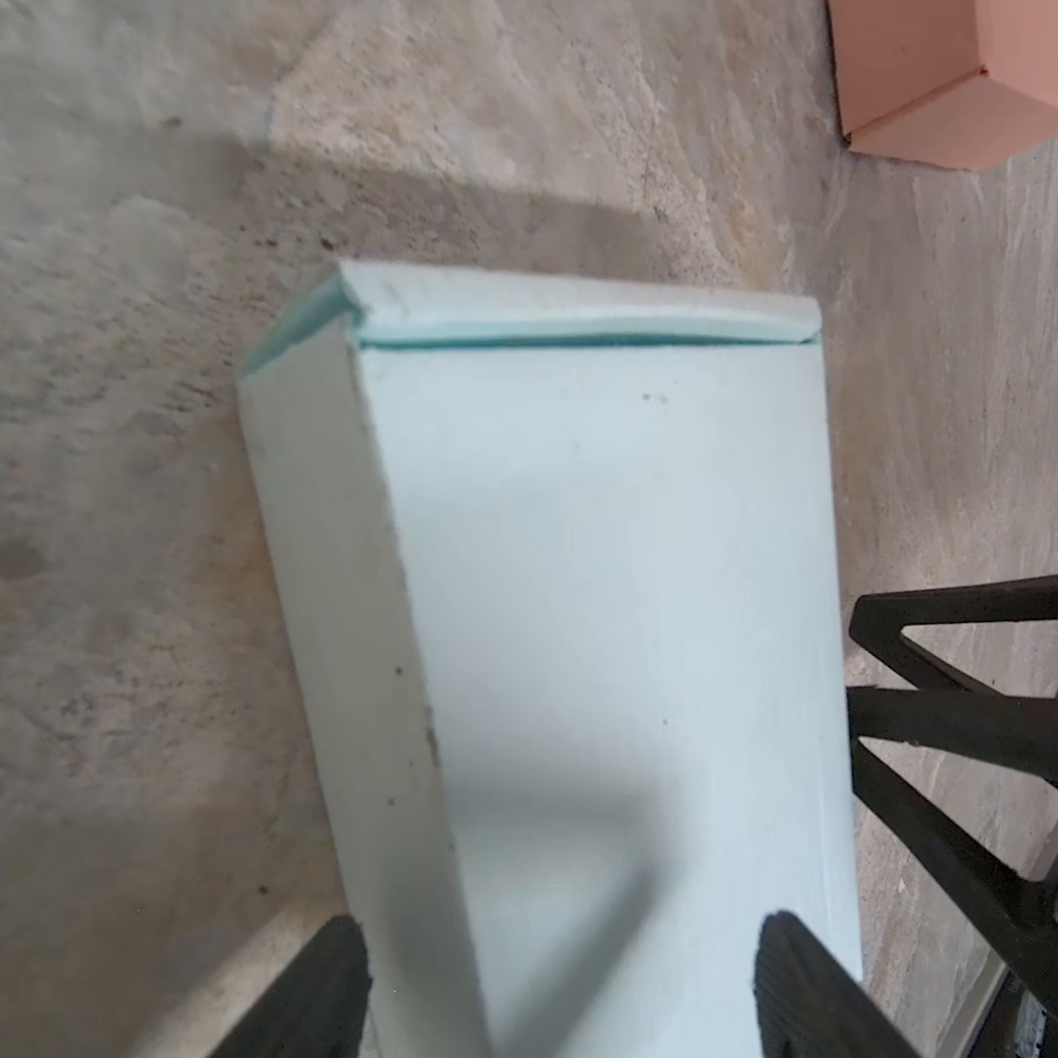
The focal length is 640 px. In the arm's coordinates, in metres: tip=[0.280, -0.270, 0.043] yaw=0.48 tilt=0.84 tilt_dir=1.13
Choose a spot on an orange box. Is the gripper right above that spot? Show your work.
Orange box: pixel (961, 40)
Spot straight below the gripper: (422, 866)
Gap right in the image ≈ 0.147 m
Gap up in the image ≈ 0.194 m
Image right, in the arm's axes = (cos(yaw), sin(yaw)) = (cos(0.48), sin(0.48)) = (0.887, 0.462)
Image up, in the arm's axes = (-sin(yaw), cos(yaw)) = (-0.462, 0.887)
Move = gap right * image right + gap up * image up = 0.147 * (0.887, 0.462) + 0.194 * (-0.462, 0.887) = (0.041, 0.240) m
New position = tip + move = (0.280, -0.270) + (0.041, 0.240) = (0.321, -0.030) m
Distance to move = sqrt(0.041^2 + 0.240^2) = 0.243 m
Lined up (within 0.02 m)? 0.243 >= 0.02, so no
